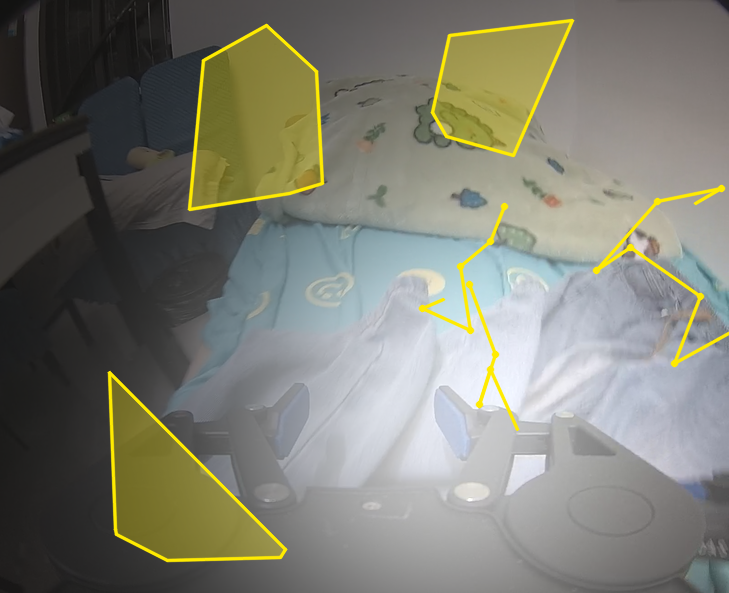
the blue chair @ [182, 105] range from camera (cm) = 82
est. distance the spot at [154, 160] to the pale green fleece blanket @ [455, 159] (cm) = 88
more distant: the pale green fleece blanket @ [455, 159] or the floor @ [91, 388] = floor
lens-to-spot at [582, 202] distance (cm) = 53
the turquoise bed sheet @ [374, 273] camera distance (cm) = 48
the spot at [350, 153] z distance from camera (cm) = 58
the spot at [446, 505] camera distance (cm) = 6
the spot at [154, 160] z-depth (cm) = 81
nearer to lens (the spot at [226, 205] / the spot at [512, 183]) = spot at [512, 183]
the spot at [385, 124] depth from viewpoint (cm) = 59
